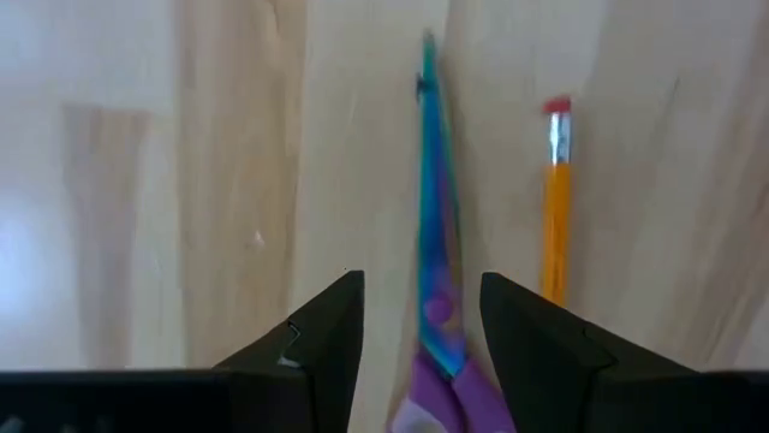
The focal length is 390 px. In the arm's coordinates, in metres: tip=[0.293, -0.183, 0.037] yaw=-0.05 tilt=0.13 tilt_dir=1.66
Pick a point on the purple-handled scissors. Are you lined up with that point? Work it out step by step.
Purple-handled scissors: pixel (454, 402)
Spot straight below the gripper: (417, 250)
Gap right in the picture: about 0.015 m
Gap up in the picture: about -0.060 m
Picture right, in the arm's axes = (cos(yaw), sin(yaw)) = (cos(-0.05), sin(-0.05)) = (0.999, -0.050)
Picture up, in the arm's axes = (-sin(yaw), cos(yaw)) = (0.050, 0.999)
Move = gap right * picture right + gap up * picture up = 0.015 * (0.999, -0.050) + (-0.060) * (0.050, 0.999) = (0.012, -0.061) m
Goal = tip + move = (0.293, -0.183) + (0.012, -0.061) = (0.305, -0.244) m
Length of the move = sqrt(0.012^2 + (-0.061)^2) = 0.062 m
Lined up (within 0.02 m)? 0.062 >= 0.02, so no
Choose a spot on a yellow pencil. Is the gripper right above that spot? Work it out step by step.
Yellow pencil: pixel (559, 104)
Spot straight below the gripper: (417, 250)
Gap right in the picture: about 0.046 m
Gap up in the picture: about 0.052 m
Picture right, in the arm's axes = (cos(yaw), sin(yaw)) = (cos(-0.05), sin(-0.05)) = (0.999, -0.050)
Picture up, in the arm's axes = (-sin(yaw), cos(yaw)) = (0.050, 0.999)
Move = gap right * picture right + gap up * picture up = 0.046 * (0.999, -0.050) + 0.052 * (0.050, 0.999) = (0.049, 0.050) m
Goal = tip + move = (0.293, -0.183) + (0.049, 0.050) = (0.342, -0.133) m
Length of the move = sqrt(0.049^2 + 0.050^2) = 0.070 m
Lined up (within 0.02 m)? 0.070 >= 0.02, so no
